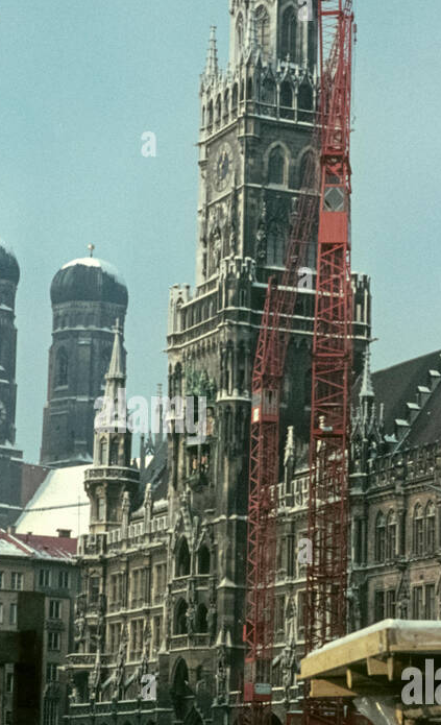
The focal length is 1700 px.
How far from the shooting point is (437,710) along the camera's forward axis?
32.6 feet

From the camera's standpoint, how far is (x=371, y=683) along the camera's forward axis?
34.6 feet

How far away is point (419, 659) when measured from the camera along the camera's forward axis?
375 inches

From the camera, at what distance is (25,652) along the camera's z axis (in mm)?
7315

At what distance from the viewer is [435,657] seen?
9405mm
